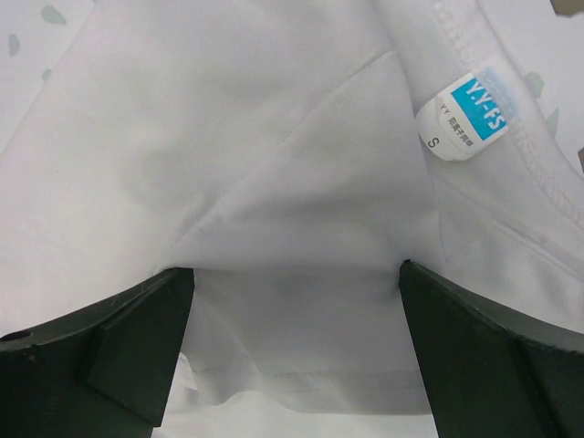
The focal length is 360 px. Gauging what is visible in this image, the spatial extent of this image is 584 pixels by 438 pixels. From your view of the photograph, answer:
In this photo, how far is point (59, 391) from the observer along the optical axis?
0.216ft

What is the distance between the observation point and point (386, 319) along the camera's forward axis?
0.150 meters

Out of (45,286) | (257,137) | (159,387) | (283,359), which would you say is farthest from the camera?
(45,286)

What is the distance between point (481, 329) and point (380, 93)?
8.1 cm

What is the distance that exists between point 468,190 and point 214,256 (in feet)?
0.332

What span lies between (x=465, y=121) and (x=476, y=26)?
0.031 meters

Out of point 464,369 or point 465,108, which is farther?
point 465,108

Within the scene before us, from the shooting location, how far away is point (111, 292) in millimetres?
178

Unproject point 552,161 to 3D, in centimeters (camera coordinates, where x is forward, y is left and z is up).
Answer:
(13.0, -9.3, 2.3)

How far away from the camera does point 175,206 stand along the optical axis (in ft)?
0.503

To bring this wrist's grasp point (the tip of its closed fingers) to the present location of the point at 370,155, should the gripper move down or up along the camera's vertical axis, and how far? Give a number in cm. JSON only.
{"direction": "up", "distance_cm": 4.2}

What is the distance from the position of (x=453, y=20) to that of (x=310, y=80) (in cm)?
5.2

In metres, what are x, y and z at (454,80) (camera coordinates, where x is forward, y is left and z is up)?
(0.126, -0.055, 0.051)

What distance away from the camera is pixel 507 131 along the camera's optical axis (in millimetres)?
129

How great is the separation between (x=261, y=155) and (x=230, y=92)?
0.087 ft

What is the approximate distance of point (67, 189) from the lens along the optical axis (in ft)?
0.538

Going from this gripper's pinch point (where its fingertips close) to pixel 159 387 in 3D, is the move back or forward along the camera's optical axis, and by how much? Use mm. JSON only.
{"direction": "back", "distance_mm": 38}

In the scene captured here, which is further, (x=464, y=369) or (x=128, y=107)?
(x=128, y=107)

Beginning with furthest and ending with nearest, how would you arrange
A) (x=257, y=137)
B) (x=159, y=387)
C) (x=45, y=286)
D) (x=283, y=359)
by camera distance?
(x=45, y=286)
(x=283, y=359)
(x=257, y=137)
(x=159, y=387)

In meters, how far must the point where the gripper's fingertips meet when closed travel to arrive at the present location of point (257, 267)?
0.017

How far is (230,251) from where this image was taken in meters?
0.137

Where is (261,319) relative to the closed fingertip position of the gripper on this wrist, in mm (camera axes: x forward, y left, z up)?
(3, 15, -22)

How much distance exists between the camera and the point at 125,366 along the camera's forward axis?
90mm

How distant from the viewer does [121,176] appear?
0.157 metres

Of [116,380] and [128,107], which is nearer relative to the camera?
[116,380]

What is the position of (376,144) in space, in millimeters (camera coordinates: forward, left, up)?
(126, -27, 28)

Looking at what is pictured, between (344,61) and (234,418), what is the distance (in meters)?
0.186
